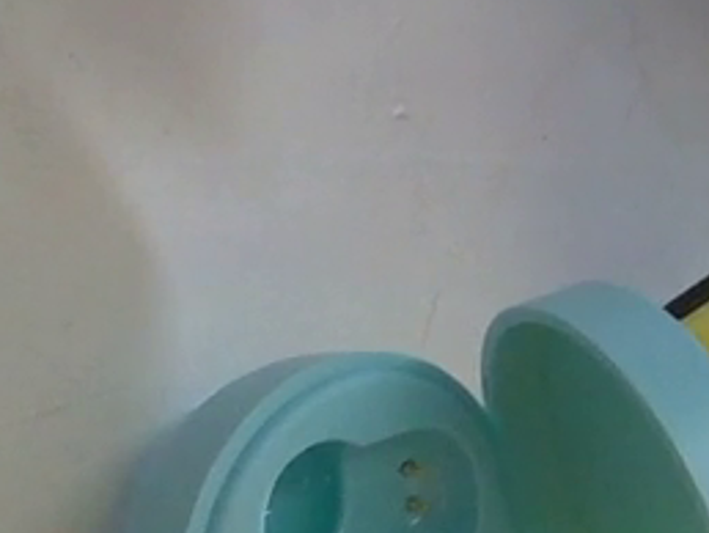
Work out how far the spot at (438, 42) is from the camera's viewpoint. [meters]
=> 0.140 m
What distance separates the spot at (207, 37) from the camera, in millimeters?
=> 112 mm
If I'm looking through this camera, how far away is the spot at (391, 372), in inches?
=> 4.2 in
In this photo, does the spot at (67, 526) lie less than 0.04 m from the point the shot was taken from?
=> no
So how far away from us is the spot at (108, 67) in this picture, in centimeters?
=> 10.4 cm
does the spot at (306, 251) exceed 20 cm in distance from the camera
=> no
